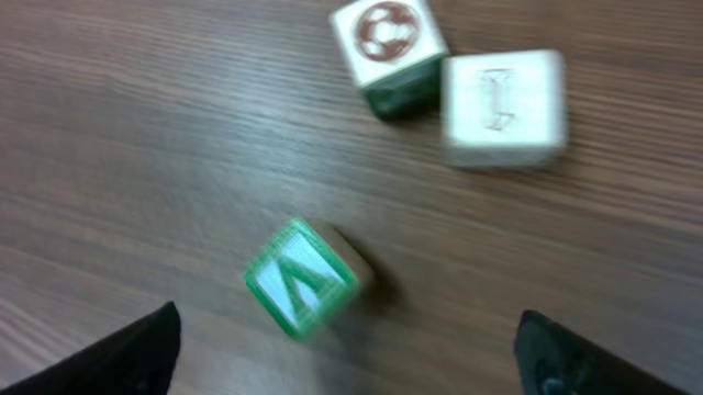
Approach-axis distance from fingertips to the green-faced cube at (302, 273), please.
24 millimeters
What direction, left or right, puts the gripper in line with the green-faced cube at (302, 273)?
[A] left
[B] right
A
